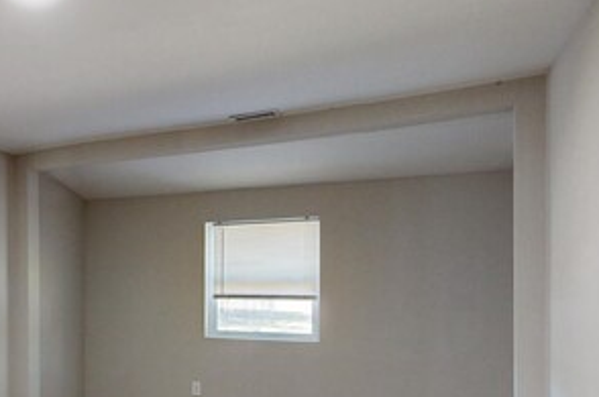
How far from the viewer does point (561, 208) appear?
279cm

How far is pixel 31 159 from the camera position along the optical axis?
4234mm

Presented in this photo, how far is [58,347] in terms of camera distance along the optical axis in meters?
4.64

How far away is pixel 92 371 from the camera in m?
5.01

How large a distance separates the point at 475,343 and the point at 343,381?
3.45 feet

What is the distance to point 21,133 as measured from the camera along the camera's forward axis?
3.74 meters

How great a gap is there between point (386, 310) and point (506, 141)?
1.49 m

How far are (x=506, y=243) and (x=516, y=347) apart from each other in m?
1.27

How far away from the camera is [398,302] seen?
438 cm

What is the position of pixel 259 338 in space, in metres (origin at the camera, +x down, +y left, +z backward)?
(1.26, 0.37, -4.70)

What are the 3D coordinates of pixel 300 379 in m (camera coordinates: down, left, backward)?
(1.55, 0.00, -4.51)

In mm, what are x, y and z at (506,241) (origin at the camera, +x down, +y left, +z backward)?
(348, -1462, -4213)

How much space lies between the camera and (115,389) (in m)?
4.93

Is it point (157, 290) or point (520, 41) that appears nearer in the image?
point (520, 41)

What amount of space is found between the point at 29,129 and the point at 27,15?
5.49ft

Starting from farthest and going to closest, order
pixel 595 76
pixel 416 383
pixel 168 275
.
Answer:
1. pixel 168 275
2. pixel 416 383
3. pixel 595 76

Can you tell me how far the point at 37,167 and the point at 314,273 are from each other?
8.03 feet

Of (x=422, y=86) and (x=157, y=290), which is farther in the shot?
(x=157, y=290)

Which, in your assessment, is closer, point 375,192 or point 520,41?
point 520,41

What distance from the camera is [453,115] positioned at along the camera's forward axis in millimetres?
3306

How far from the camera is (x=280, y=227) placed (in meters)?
4.86

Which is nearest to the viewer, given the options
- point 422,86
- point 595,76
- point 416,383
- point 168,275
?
point 595,76

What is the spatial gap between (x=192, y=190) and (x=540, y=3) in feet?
10.7
